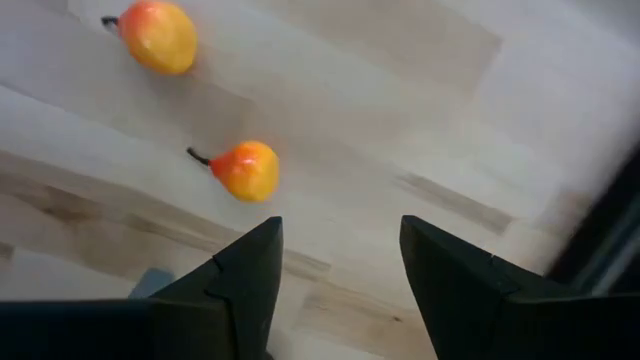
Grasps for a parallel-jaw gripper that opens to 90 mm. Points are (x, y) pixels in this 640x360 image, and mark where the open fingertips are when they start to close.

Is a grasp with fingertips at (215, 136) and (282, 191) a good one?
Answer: Yes

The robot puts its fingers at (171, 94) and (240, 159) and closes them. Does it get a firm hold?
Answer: No

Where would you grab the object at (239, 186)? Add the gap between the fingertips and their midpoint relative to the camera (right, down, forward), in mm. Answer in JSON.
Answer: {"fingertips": [[197, 142], [296, 183]], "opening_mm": 58, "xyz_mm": [-39, -9, 180]}

